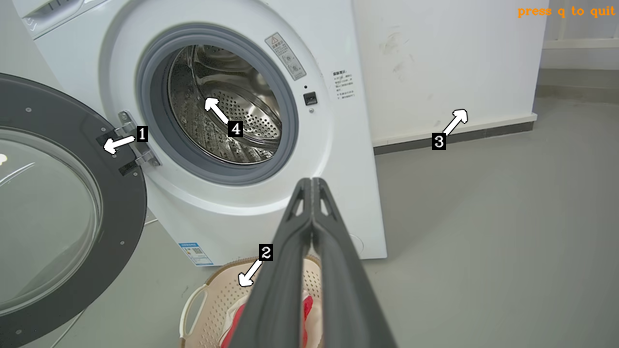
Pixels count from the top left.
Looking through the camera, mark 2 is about 61.3 centimetres away.
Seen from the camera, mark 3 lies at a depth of 94.3 centimetres.
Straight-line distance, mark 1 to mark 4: 43.7 centimetres.
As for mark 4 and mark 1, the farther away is mark 4.
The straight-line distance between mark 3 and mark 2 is 100.5 centimetres.
